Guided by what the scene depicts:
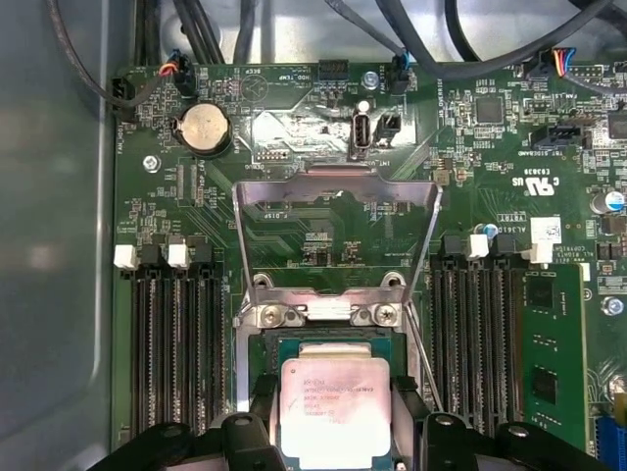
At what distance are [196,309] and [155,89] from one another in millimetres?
96

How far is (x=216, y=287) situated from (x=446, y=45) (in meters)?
0.154

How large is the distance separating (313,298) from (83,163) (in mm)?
103

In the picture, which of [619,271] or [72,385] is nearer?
[72,385]

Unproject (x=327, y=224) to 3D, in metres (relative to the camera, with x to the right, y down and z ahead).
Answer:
(0.007, -0.007, 0.165)

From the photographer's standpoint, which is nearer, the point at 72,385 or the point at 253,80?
the point at 72,385

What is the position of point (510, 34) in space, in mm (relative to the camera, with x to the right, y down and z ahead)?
(96, -98, 184)

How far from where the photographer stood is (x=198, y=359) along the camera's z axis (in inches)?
6.28

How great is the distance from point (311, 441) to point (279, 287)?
6.1 centimetres

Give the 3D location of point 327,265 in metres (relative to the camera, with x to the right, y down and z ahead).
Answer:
(0.007, 0.011, 0.164)

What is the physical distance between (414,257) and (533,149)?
0.231ft

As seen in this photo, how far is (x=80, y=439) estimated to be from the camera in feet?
0.471

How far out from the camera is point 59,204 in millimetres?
133

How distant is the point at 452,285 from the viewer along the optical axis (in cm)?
16.1

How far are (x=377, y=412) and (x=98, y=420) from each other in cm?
11.1

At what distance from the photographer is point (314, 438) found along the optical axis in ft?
0.494

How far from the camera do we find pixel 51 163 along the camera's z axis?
0.423ft

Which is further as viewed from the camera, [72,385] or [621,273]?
[621,273]

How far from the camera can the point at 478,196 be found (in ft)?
0.544

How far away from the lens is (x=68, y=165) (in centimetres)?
13.8

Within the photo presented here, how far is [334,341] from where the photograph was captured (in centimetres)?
15.6
